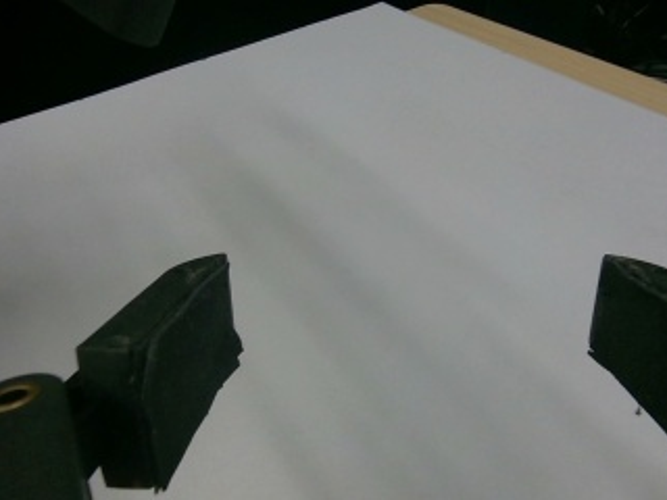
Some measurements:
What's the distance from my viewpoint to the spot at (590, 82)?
43.2 cm.

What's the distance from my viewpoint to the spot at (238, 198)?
32.7 cm.

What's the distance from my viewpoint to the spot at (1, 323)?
27.1 cm.

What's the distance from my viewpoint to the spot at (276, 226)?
30.4 cm.

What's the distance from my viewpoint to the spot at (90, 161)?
37.5 cm.

